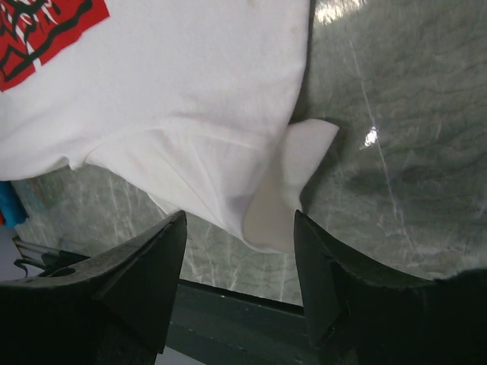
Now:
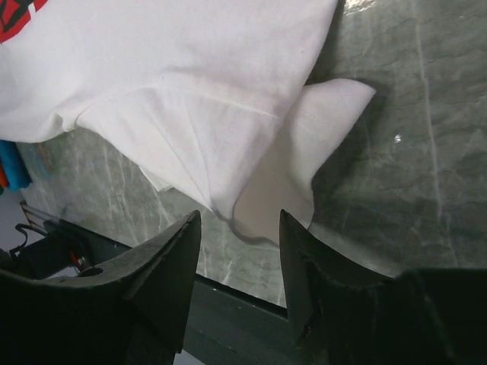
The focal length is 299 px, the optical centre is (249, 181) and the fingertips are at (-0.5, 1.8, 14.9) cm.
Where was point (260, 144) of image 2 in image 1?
[258, 172]
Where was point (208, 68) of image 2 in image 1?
[210, 114]
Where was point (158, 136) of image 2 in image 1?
[168, 168]
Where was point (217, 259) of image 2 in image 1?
[223, 268]
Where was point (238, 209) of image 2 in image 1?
[246, 223]
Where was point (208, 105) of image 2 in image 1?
[214, 144]
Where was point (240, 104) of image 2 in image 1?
[240, 142]
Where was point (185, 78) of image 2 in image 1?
[191, 122]
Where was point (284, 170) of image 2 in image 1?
[278, 189]
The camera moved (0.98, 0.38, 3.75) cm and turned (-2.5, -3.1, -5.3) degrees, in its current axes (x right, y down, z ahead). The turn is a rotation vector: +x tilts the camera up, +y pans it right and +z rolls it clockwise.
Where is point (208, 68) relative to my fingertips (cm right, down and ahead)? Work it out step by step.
In image 1: (210, 114)
Lens distortion: small
Without the rotation = (210, 114) rotated by (2.5, 3.1, 5.3) degrees = (233, 98)
Disparity in y = 98 - 68 = 30 px
Pixels from centre = 98 - 181 = -83 px
Depth = (focal length × move down - pixels from centre × move ahead) / disparity = (299 × 0.38 - (-83) × 3.75) / 30 = (113.62 - (-311.25)) / 30 = 424.87 / 30 = 14.2 cm
Right of the camera = (x - centre x) × depth / focal length = (208 - 249) × 14.2 / 299 = -1.9 cm
Down from the camera = (y - centre y) × depth / focal length = (68 - 181) × 14.2 / 299 = -5.4 cm
From the fingertips = (right, down, depth) - fingertips = (-1.9, -5.4, 14.2) - (-0.5, 1.8, 14.9) = (-1.4, -7.2, -0.7) cm
Would the fingertips close on that exact spot? no
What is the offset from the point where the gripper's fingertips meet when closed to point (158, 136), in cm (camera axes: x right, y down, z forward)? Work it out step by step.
In image 1: (168, 168)
Lens distortion: small
Without the rotation = (168, 168) rotated by (2.5, 3.1, 5.3) degrees = (187, 149)
Disparity in x = 187 - 158 = 29 px
Pixels from centre = 187 - 249 = -62 px
Depth = (focal length × move right - pixels from centre × move ahead) / disparity = (299 × 0.98 - (-62) × 3.75) / 29 = (293.02 - (-232.5)) / 29 = 525.52 / 29 = 18.1 cm
Right of the camera = (x - centre x) × depth / focal length = (158 - 249) × 18.1 / 299 = -5.5 cm
Down from the camera = (y - centre y) × depth / focal length = (136 - 181) × 18.1 / 299 = -2.7 cm
From the fingertips = (right, down, depth) - fingertips = (-5.5, -2.7, 18.1) - (-0.5, 1.8, 14.9) = (-5.0, -4.5, 3.2) cm
Would the fingertips close on that exact spot? no
